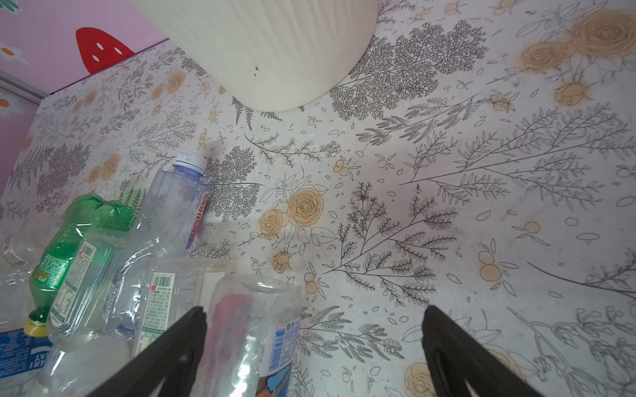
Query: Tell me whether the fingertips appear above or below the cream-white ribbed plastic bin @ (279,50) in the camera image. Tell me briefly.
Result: In the camera image, the fingertips are below the cream-white ribbed plastic bin @ (279,50).
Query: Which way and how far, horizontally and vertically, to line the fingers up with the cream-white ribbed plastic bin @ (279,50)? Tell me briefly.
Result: Just 2.8 cm left and 10.5 cm up.
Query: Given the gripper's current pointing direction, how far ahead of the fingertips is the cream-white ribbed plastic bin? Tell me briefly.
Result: Roughly 16.5 cm.
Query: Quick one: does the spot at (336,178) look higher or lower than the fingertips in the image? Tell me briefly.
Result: The spot at (336,178) is higher in the image.
